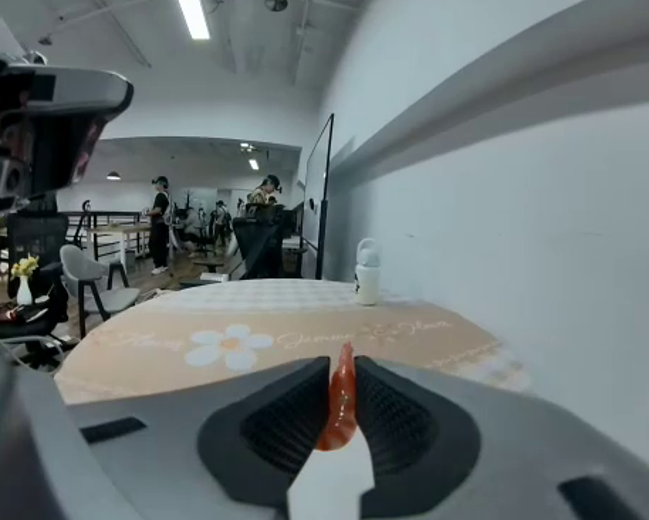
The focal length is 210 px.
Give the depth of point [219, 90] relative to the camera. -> 267.3 cm, roughly.
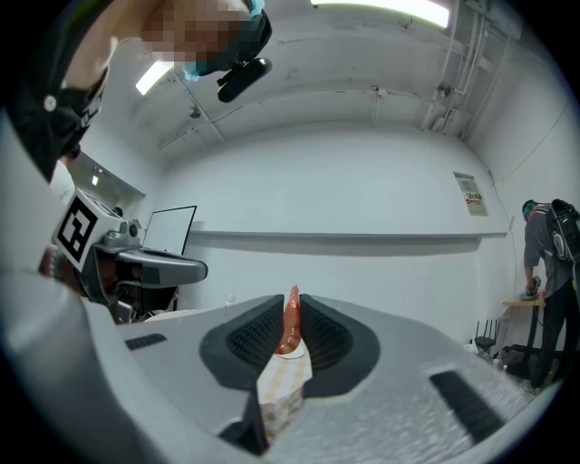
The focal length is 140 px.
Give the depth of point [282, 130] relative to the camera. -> 170.7 cm, roughly.
